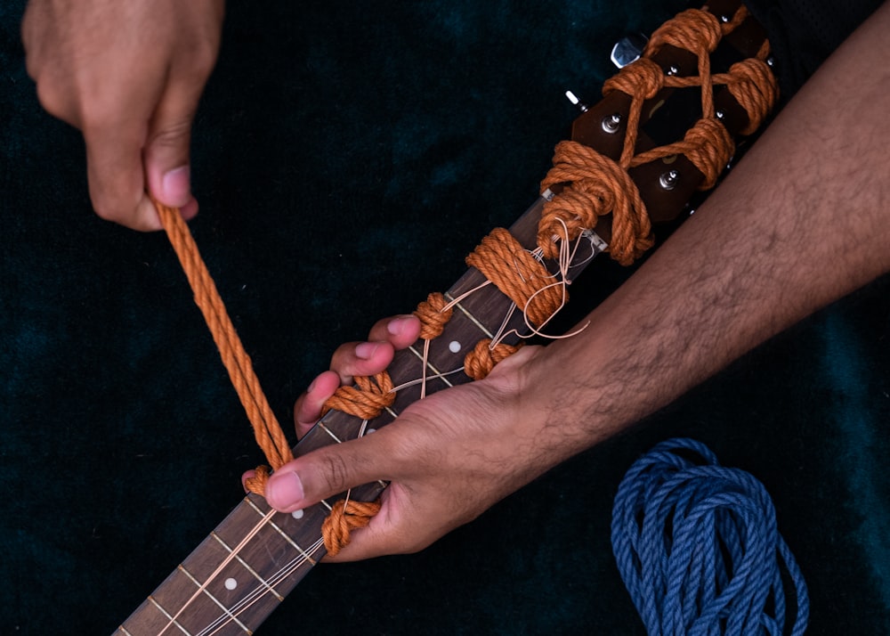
Prompt: How broad is the rope knot at 594,202 (mm)? Return JSON.
Response: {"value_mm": 66}

Prompt: How far is the rope knot at 594,202 from where the picture was taken (mm)? Return JSON.
Response: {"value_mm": 678}

Prompt: How far should the jaws open to grab the coiled blue rope at 702,548 (mm)? Return JSON.
Response: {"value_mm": 102}

Prompt: how long the fret wire at 246,566 in real life
Give it in mm. Return JSON.
Response: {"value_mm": 52}

